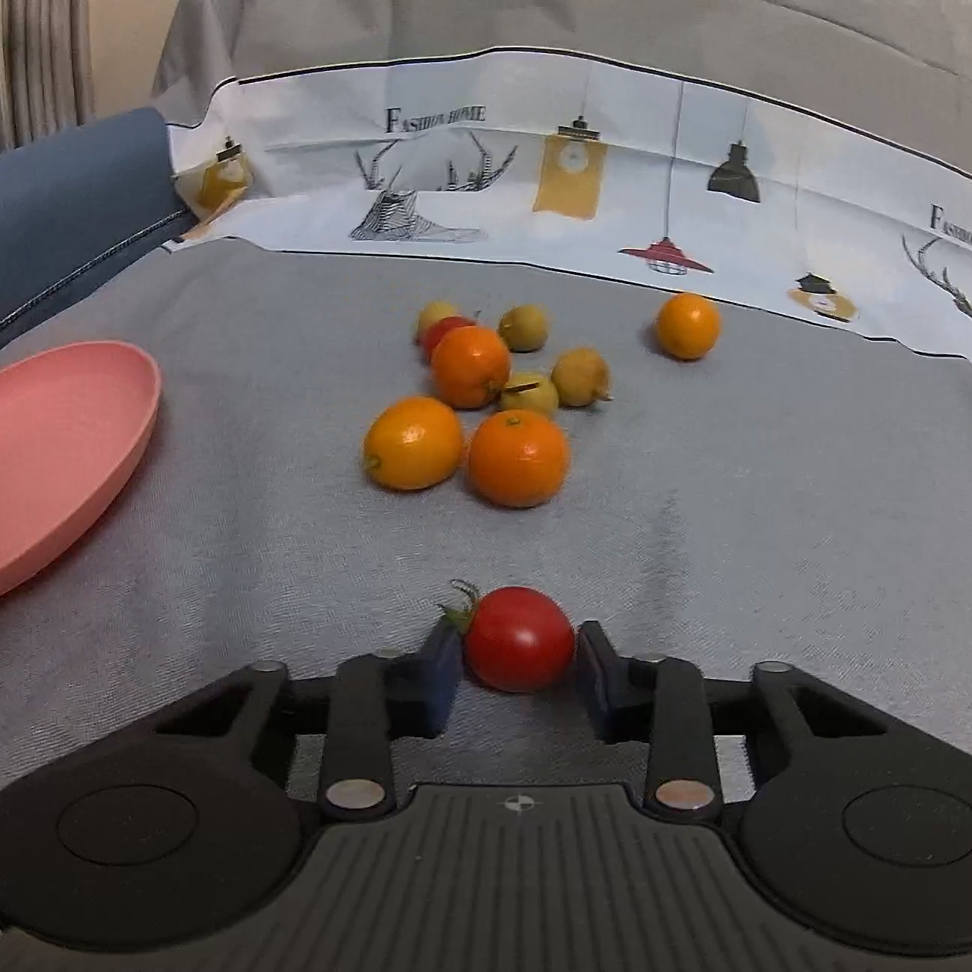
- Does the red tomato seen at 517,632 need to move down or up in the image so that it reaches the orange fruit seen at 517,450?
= up
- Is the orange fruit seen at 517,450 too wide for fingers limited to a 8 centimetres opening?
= No.
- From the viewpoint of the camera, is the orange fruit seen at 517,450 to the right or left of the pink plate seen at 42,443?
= right
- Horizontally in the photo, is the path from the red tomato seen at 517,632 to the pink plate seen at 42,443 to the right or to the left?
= left
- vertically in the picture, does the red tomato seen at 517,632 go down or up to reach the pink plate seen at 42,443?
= up
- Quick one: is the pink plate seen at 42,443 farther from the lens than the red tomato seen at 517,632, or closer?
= farther
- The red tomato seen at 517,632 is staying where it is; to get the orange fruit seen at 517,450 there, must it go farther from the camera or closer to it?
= closer
